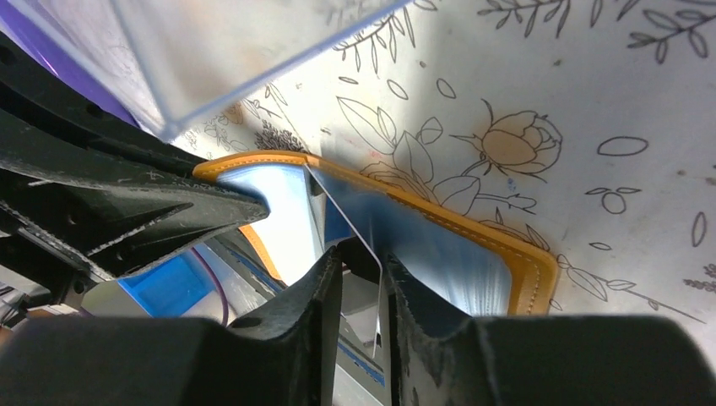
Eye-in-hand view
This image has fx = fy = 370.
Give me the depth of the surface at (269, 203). 18.2 cm
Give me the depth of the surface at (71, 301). 16.0 cm
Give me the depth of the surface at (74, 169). 13.6 cm
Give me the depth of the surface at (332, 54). 11.0 cm
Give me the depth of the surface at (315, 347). 7.4 cm
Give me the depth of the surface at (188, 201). 16.6 cm
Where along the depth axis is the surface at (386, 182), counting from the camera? 13.0 cm
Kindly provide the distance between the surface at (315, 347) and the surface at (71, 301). 14.8 cm
